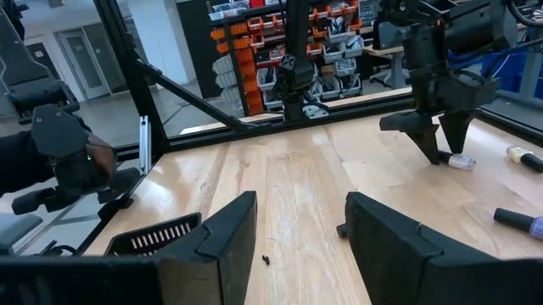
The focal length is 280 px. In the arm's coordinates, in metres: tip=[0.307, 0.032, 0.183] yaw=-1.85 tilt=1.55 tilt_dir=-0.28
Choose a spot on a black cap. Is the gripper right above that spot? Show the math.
Black cap: pixel (512, 219)
Spot straight below the gripper: below the image
Gap right in the image ≈ 0.217 m
Gap up in the image ≈ 0.154 m
Image right, in the arm's axes = (cos(yaw), sin(yaw)) = (cos(-1.85), sin(-1.85)) = (-0.276, -0.961)
Image up, in the arm's axes = (-sin(yaw), cos(yaw)) = (0.961, -0.276)
Move = gap right * image right + gap up * image up = 0.217 * (-0.276, -0.961) + 0.154 * (0.961, -0.276) = (0.088, -0.251) m
New position = tip + move = (0.307, 0.032) + (0.088, -0.251) = (0.395, -0.219) m
Length of the move = sqrt(0.088^2 + (-0.251)^2) = 0.266 m
Lined up (within 0.02 m)? 0.266 >= 0.02, so no
